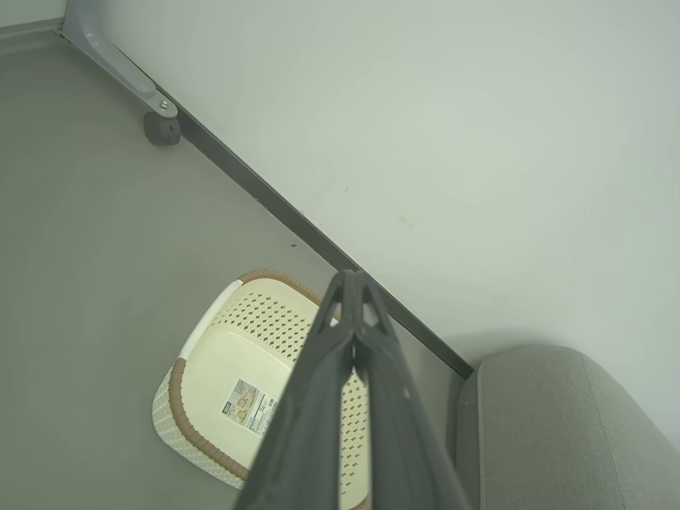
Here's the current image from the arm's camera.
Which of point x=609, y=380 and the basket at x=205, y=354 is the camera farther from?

point x=609, y=380

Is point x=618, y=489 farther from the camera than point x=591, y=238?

No.

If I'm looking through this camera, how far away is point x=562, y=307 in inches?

26.3

